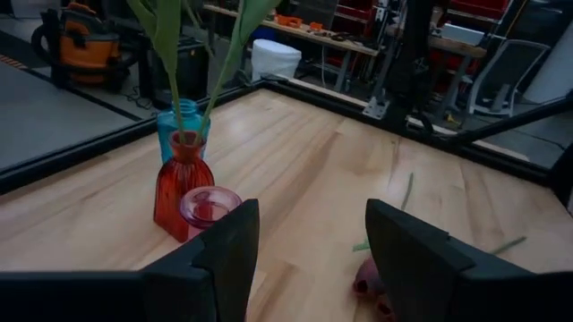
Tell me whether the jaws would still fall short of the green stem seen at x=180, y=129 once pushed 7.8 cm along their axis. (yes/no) yes
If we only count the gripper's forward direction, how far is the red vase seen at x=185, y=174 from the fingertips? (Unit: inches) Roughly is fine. about 7 in
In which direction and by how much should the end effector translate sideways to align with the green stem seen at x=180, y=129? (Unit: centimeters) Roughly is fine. 12 cm left
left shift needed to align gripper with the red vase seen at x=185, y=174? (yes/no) yes
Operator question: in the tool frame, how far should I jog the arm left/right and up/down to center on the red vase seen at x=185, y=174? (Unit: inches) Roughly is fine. 5 in left and 2 in down
